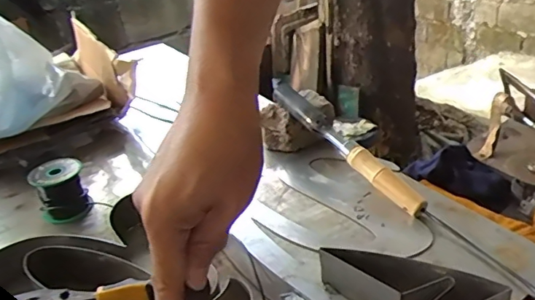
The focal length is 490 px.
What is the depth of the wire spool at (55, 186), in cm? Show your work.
Endpoints: (50, 160), (72, 220)
Real size ~ 9.0 cm
Apparent size = sqrt((72 - 50)**2 + (220 - 160)**2) = 64 px
Depth = focal length * real size / apparent size = 490 * 9.0 / 64 = 68.9 cm
